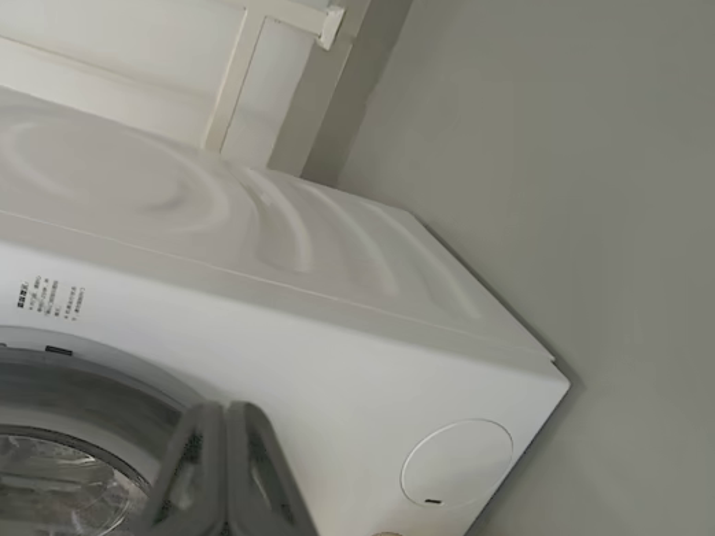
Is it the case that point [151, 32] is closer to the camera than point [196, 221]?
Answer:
no
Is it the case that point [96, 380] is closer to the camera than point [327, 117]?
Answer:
yes
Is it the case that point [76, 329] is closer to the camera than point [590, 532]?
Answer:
yes
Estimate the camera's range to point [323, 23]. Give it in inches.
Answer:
~46.3 inches
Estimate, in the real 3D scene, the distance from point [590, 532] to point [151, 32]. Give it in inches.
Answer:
~38.9 inches
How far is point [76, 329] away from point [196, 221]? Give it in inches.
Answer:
~6.5 inches
